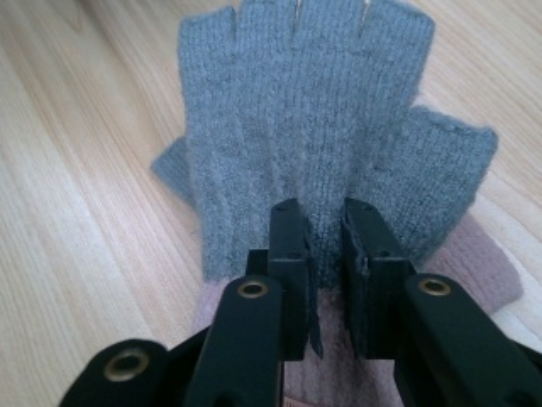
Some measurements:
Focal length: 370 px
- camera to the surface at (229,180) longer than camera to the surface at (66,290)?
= no
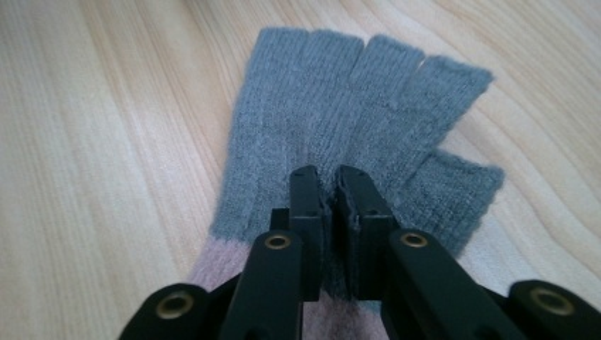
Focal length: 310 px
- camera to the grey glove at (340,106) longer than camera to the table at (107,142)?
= no
